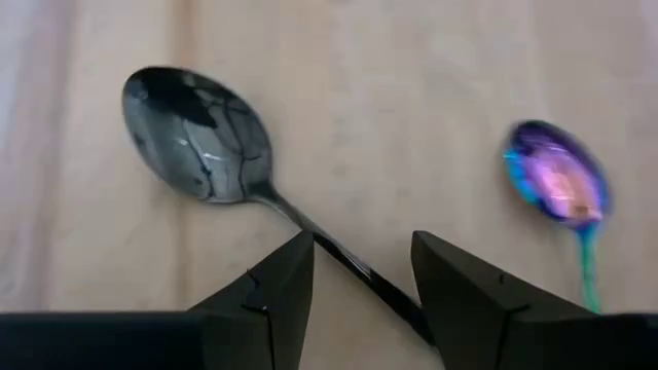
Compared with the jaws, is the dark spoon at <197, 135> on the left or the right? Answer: left
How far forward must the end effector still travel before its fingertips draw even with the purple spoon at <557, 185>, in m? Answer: about 0.007 m
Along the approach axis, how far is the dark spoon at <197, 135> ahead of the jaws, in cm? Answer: about 1.1 cm
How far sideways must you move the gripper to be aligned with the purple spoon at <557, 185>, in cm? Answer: right 6.5 cm
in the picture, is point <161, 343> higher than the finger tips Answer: no
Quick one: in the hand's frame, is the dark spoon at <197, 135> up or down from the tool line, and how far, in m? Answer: up 0.033 m
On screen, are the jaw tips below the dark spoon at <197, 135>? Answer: yes
